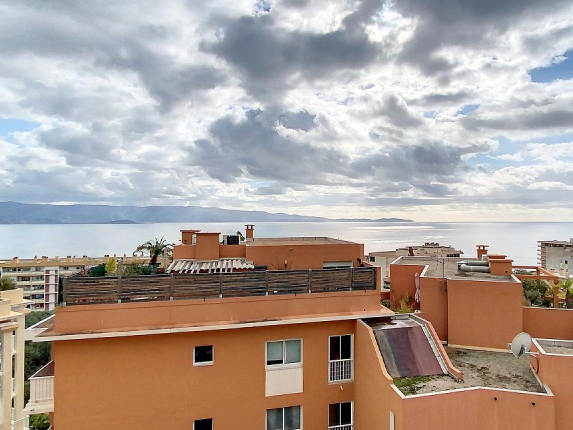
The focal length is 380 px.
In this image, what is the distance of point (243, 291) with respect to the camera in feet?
37.5

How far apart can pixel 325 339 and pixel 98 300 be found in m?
6.31

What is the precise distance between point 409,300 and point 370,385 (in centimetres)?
533

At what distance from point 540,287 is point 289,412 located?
11.6 meters

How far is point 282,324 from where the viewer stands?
11124mm

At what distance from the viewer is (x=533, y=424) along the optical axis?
325 inches

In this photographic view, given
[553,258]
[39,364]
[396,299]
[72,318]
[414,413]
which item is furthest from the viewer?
[553,258]

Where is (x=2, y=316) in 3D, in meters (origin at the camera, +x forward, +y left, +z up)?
(19.29, 12.41, -4.57)

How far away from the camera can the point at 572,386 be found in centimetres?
872

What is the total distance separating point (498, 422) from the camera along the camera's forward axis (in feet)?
27.8

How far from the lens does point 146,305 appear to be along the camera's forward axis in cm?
1096

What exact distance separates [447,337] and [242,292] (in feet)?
23.9

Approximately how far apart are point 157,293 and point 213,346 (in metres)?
2.11

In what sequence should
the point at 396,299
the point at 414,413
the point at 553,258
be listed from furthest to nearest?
the point at 553,258 > the point at 396,299 > the point at 414,413

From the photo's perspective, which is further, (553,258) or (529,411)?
(553,258)

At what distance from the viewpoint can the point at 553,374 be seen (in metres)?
8.87

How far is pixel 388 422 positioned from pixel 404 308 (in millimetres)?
5095

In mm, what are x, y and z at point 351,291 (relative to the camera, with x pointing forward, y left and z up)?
(11831, -2091, -2401)

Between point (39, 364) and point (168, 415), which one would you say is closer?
point (168, 415)

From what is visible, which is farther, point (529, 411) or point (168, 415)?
point (168, 415)

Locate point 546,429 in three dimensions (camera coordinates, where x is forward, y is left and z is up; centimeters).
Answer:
(820, -611, -506)

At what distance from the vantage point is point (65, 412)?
35.1ft

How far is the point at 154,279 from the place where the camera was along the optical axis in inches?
435
